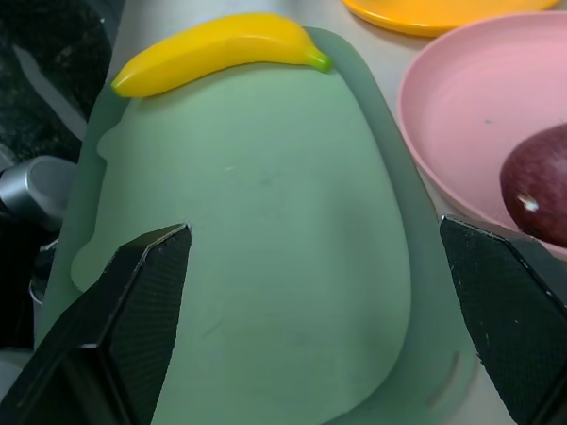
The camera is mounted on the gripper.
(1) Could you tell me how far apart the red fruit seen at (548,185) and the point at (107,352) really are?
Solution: 18.2 cm
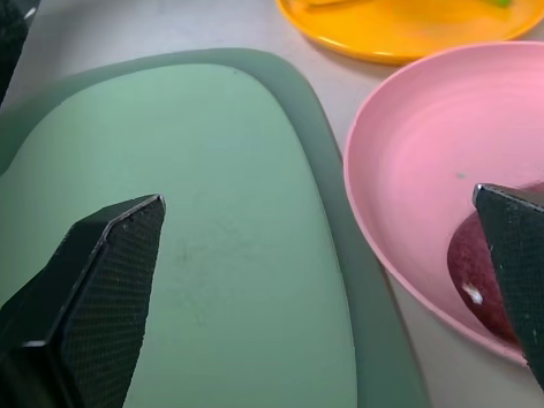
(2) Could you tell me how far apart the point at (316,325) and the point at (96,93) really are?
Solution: 22.3 cm
